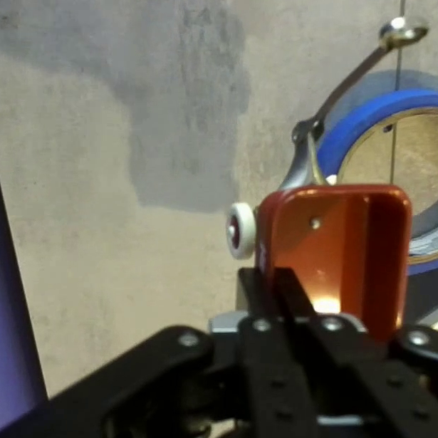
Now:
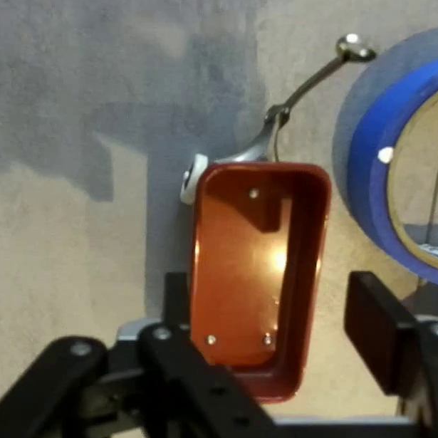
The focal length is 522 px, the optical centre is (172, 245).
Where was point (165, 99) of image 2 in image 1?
[166, 148]
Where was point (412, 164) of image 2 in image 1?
[367, 178]
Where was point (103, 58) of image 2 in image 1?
[119, 123]
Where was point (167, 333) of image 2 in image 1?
on the gripper
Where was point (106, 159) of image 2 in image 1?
[128, 194]
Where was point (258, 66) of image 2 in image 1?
[233, 117]
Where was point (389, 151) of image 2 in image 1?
[333, 177]
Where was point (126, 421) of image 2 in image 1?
on the gripper
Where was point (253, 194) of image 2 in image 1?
moved
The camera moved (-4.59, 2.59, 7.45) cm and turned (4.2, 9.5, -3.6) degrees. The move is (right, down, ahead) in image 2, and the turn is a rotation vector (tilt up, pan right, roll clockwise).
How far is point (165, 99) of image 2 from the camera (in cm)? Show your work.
Match in image 1: (166, 148)
Lens distortion: small
With the camera's turn undone = (166, 148) rotated by (-4.2, -9.5, 3.6) degrees = (84, 183)
Parallax in y = 183 - 99 = 84 px
Pixels from centre = 183 - 245 = -62 px
Depth = (focal length · move down - pixels from centre · move ahead) / parallax = (522 · 2.59 - (-62) · 7.45) / 84 = (1351.98 - (-461.9)) / 84 = 1813.88 / 84 = 21.6 cm
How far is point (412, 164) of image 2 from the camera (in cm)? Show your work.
Match in image 1: (367, 178)
Lens distortion: small
With the camera's turn undone = (367, 178) rotated by (-4.2, -9.5, 3.6) degrees = (275, 228)
Parallax in x = 275 - 412 = -137 px
Pixels from centre = 275 - 172 = 103 px
Depth = (focal length · move right - pixels from centre · move ahead) / parallax = (522 · (-4.59) - 103 · 7.45) / (-137) = (-2395.98 - 767.35) / (-137) = -3163.33 / (-137) = 23.1 cm
